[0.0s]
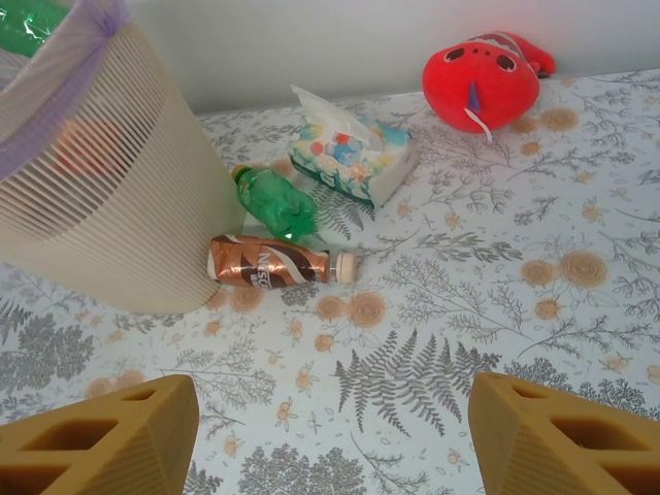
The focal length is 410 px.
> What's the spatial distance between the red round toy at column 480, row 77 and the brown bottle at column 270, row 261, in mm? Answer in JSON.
{"answer_mm": 298}
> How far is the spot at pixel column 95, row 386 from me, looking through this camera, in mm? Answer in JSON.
{"answer_mm": 480}
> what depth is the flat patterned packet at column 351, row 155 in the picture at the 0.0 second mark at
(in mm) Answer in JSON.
{"answer_mm": 471}
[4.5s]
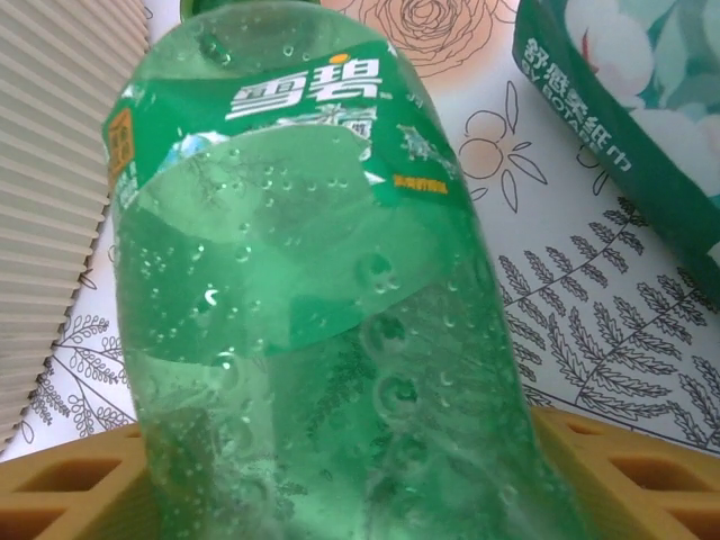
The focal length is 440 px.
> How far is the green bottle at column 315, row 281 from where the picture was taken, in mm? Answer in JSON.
{"answer_mm": 54}
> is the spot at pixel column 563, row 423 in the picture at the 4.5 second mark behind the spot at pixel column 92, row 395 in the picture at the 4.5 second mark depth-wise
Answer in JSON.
{"answer": false}
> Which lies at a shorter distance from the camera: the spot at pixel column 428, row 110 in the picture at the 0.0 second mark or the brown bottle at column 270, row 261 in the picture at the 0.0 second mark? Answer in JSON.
{"answer": "brown bottle at column 270, row 261 in the picture at the 0.0 second mark"}
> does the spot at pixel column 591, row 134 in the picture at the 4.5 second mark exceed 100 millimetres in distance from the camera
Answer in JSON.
{"answer": false}
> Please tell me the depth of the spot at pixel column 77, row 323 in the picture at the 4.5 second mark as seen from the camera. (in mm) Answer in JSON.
{"answer_mm": 128}
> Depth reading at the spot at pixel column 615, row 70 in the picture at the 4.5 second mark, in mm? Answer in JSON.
{"answer_mm": 68}
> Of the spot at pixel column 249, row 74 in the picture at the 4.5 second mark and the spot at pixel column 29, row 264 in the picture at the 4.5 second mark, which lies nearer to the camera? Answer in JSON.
{"answer": "spot at pixel column 249, row 74 in the picture at the 4.5 second mark"}
